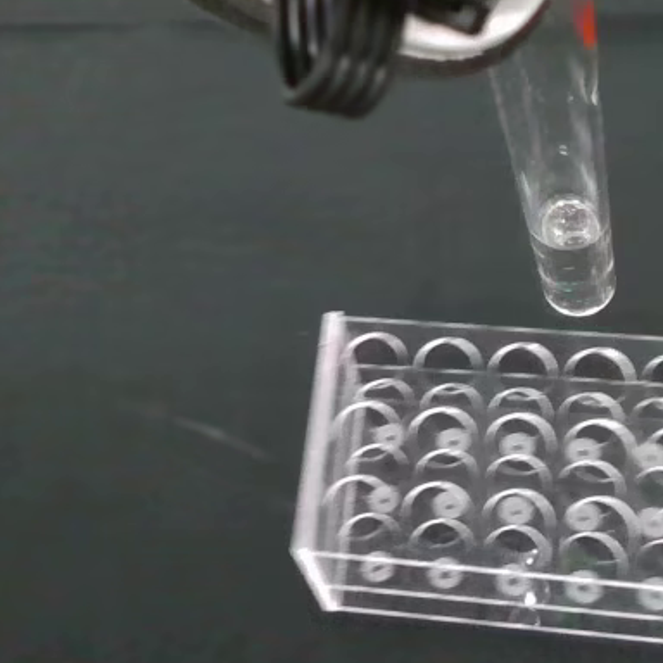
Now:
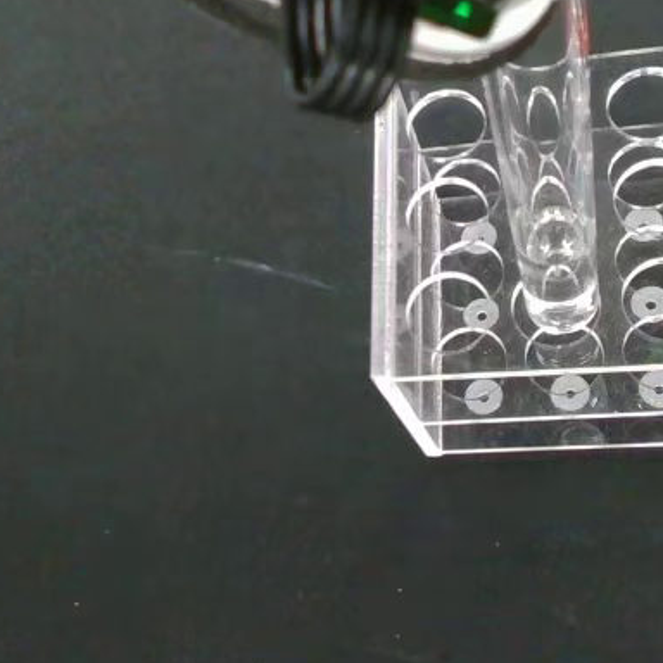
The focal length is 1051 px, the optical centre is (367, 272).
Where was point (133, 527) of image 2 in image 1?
[72, 639]
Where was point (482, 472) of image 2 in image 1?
[366, 632]
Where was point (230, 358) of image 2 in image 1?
[175, 505]
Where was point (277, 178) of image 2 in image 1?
[237, 360]
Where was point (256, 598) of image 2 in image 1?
out of view
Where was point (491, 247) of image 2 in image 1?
[397, 449]
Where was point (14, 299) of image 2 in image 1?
[1, 427]
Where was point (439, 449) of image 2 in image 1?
[335, 606]
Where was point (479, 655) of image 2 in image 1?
out of view
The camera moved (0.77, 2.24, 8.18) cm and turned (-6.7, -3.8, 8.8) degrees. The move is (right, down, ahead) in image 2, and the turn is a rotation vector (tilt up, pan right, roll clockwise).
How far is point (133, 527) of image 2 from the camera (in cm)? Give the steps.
Match in image 1: (72, 639)
Lens distortion: small
Without the rotation = (72, 639) rotated by (6.7, 3.8, -8.8) degrees = (202, 535)
Parallax in x = 202 - 133 = 69 px
Pixels from centre = 202 - 367 = -165 px
Depth = (focal length · move right - pixels from centre · move ahead) / parallax = (1051 · 0.77 - (-165) · 8.18) / 69 = (809.27 - (-1349.7)) / 69 = 2158.97 / 69 = 31.3 cm
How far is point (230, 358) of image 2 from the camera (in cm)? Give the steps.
Match in image 1: (175, 505)
Lens distortion: small
Without the rotation = (175, 505) rotated by (6.7, 3.8, -8.8) degrees = (277, 398)
Parallax in x = 277 - 230 = 47 px
Pixels from centre = 277 - 367 = -90 px
Depth = (focal length · move right - pixels from centre · move ahead) / parallax = (1051 · 0.77 - (-90) · 8.18) / 47 = (809.27 - (-736.2)) / 47 = 1545.47 / 47 = 32.9 cm
